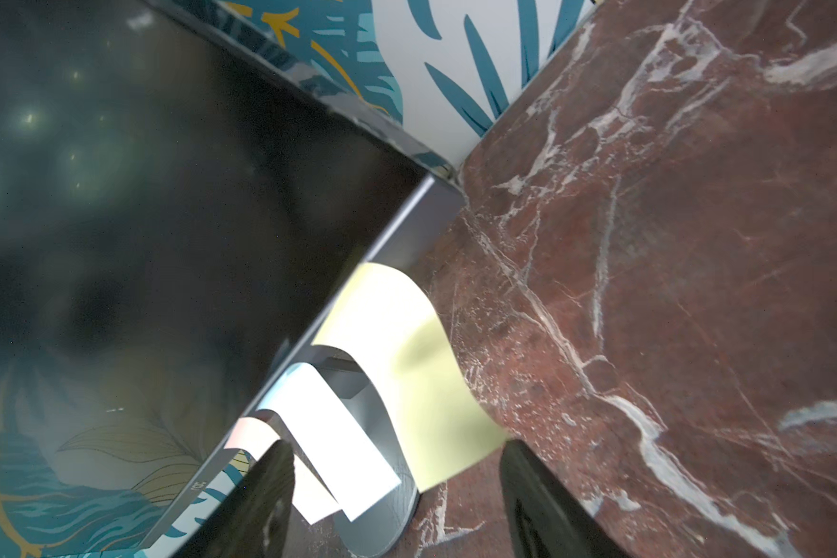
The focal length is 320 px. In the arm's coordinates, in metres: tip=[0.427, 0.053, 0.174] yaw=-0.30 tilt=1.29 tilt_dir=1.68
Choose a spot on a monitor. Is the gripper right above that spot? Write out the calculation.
Monitor: at (144, 215)
Going straight down, the gripper lands at: (458, 461)
Offset right in the picture ≈ -0.004 m
Offset up in the picture ≈ 0.047 m
Picture right, in the arm's axes = (cos(yaw), sin(yaw)) = (cos(-0.30), sin(-0.30)) = (0.955, -0.296)
Picture up, in the arm's axes = (-sin(yaw), cos(yaw)) = (0.296, 0.955)
Move = offset right * picture right + offset up * picture up = -0.004 * (0.955, -0.296) + 0.047 * (0.296, 0.955) = (0.010, 0.046) m
Goal = tip + move = (0.427, 0.053) + (0.010, 0.046) = (0.437, 0.099) m
Length of the move = sqrt(0.010^2 + 0.046^2) = 0.047 m
Lined up (within 0.02 m)? 0.047 >= 0.02, so no
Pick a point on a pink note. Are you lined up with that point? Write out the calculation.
Pink note: at (243, 432)
Going straight down, the gripper lands at: (458, 461)
Offset right in the picture ≈ -0.141 m
Offset up in the picture ≈ 0.025 m
Picture right, in the arm's axes = (cos(yaw), sin(yaw)) = (cos(-0.30), sin(-0.30)) = (0.955, -0.296)
Picture up, in the arm's axes = (-sin(yaw), cos(yaw)) = (0.296, 0.955)
Move = offset right * picture right + offset up * picture up = -0.141 * (0.955, -0.296) + 0.025 * (0.296, 0.955) = (-0.127, 0.066) m
Goal = tip + move = (0.427, 0.053) + (-0.127, 0.066) = (0.300, 0.119) m
Length of the move = sqrt((-0.127)^2 + 0.066^2) = 0.143 m
Lined up (within 0.02 m)? 0.143 >= 0.02, so no
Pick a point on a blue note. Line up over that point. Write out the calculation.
Blue note: at (327, 436)
Going straight down, the gripper lands at: (458, 461)
Offset right in the picture ≈ -0.070 m
Offset up in the picture ≈ 0.015 m
Picture right, in the arm's axes = (cos(yaw), sin(yaw)) = (cos(-0.30), sin(-0.30)) = (0.955, -0.296)
Picture up, in the arm's axes = (-sin(yaw), cos(yaw)) = (0.296, 0.955)
Move = offset right * picture right + offset up * picture up = -0.070 * (0.955, -0.296) + 0.015 * (0.296, 0.955) = (-0.062, 0.035) m
Goal = tip + move = (0.427, 0.053) + (-0.062, 0.035) = (0.365, 0.088) m
Length of the move = sqrt((-0.062)^2 + 0.035^2) = 0.071 m
Lined up before moving (within 0.02 m)? 0.071 >= 0.02, so no
